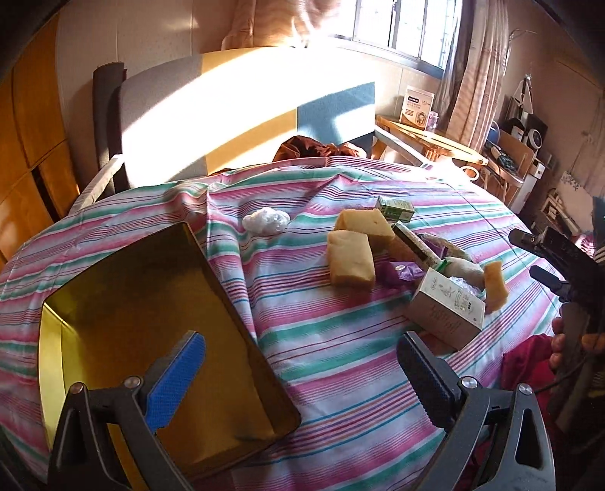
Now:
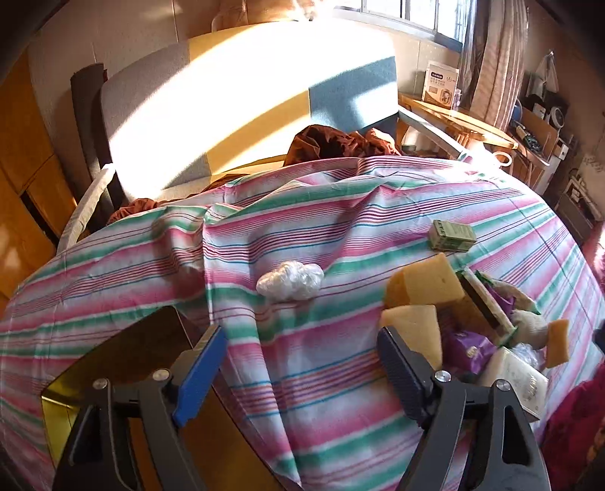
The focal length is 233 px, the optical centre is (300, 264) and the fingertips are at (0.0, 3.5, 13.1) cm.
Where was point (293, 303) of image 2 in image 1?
[266, 236]
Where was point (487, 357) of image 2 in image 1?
[417, 277]
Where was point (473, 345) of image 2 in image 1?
[402, 264]
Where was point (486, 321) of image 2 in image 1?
[415, 255]
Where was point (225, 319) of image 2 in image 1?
[218, 240]
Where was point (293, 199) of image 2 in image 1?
[273, 178]
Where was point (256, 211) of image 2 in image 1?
[246, 184]
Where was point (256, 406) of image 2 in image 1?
[232, 295]
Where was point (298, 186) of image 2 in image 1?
[278, 170]
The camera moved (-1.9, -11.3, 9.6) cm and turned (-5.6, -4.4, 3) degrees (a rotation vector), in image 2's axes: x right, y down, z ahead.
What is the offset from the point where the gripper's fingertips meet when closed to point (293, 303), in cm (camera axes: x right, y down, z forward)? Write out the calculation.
Match in image 1: (266, 236)
Lens distortion: small
Without the rotation = (266, 236) rotated by (5.6, 4.4, -3) degrees = (282, 214)
Parallax in y = 214 − 303 = -89 px
Pixels from centre = 214 − 264 = -50 px
Depth = (focal length × move down − pixels from centre × move ahead) / parallax = (233 × (-11.3) − (-50) × 9.6) / (-89) = (-2632.9 − (-480)) / (-89) = -2152.9 / (-89) = 24.2 cm
Right of the camera = (x − centre x) × depth / focal length = (293 − 300) × 24.2 / 233 = -0.7 cm
Down from the camera = (y − centre y) × depth / focal length = (303 − 264) × 24.2 / 233 = 4.1 cm
From the fingertips = (right, down, depth) − fingertips = (-0.7, 4.1, 24.2) − (0.0, 3.5, 13.1) = (-0.7, 0.6, 11.1) cm
Would closing now pinch that exact spot? no
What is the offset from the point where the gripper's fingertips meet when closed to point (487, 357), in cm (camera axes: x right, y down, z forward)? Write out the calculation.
Match in image 1: (417, 277)
Lens distortion: too large to triangulate
Estimated depth ≈ 16.7 cm
Right of the camera ≈ 19.3 cm
Down from the camera ≈ 9.6 cm
From the fingertips = (right, down, depth) − fingertips = (19.3, 9.6, 16.7) − (0.0, 3.5, 13.1) = (19.3, 6.1, 3.6) cm
Would closing now pinch that exact spot? no
